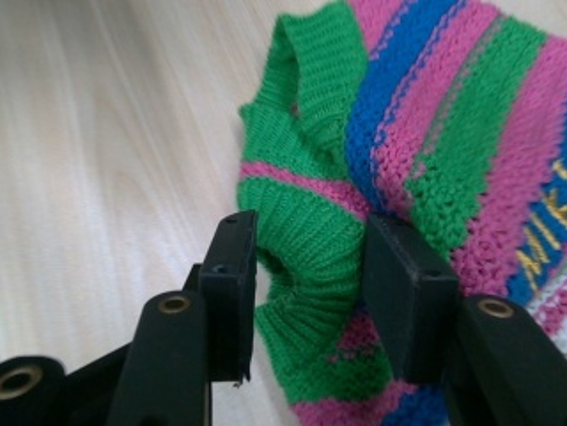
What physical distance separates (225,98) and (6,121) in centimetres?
10.8

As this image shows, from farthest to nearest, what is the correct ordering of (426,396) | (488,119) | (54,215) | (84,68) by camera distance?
(84,68) → (54,215) → (488,119) → (426,396)

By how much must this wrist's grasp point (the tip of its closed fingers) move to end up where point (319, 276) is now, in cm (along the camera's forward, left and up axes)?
(-1.6, -0.3, -0.9)

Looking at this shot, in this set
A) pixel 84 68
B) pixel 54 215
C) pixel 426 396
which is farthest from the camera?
pixel 84 68

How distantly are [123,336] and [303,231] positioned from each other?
0.089 metres

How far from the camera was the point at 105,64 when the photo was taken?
0.182 meters

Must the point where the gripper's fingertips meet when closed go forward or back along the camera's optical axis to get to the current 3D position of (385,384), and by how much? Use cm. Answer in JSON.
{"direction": "back", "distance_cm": 2.0}

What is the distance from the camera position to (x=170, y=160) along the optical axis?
0.533 ft

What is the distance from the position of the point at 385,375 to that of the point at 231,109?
121mm

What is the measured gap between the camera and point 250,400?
0.432ft

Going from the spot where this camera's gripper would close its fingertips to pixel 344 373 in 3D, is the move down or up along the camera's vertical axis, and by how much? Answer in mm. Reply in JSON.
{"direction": "down", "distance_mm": 34}

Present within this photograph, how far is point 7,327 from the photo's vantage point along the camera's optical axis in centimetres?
14.8

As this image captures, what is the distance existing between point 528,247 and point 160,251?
0.123 m

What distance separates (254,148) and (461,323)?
7.8 cm

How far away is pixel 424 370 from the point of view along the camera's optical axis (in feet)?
0.241

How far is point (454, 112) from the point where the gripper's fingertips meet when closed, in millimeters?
61

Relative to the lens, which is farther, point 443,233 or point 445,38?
point 445,38

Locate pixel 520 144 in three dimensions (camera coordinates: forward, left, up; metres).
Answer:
(0.114, -0.069, 0.020)

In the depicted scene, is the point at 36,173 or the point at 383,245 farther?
the point at 36,173

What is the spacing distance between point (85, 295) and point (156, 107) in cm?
8.6

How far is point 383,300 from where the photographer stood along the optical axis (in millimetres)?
84

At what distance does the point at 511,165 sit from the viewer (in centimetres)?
11.0

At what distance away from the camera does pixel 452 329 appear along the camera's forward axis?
0.231 feet

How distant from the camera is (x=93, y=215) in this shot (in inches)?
6.25

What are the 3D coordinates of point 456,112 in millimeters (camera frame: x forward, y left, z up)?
(120, -53, 31)

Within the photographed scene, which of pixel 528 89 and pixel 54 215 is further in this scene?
pixel 54 215

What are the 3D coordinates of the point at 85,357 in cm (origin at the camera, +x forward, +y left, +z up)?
(14.2, 7.4, -5.4)
